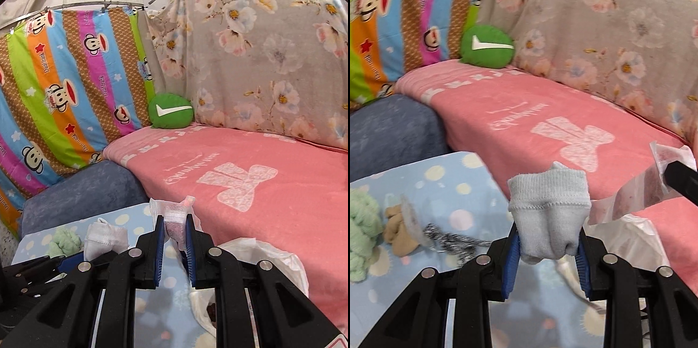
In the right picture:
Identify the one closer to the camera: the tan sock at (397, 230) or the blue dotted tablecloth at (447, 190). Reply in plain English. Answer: The tan sock is closest.
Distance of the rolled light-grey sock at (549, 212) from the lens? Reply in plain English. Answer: I'd estimate 10 centimeters.
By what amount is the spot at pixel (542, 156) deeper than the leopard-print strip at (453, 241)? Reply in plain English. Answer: The gap is 18 centimeters.
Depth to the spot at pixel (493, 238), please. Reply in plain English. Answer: Estimated at 32 centimeters.
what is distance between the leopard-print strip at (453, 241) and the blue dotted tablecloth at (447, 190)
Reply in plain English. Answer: approx 13 centimeters
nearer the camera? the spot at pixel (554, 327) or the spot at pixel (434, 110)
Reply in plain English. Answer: The spot at pixel (554, 327) is nearer.
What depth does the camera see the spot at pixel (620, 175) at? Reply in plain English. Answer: The depth is 46 centimeters.
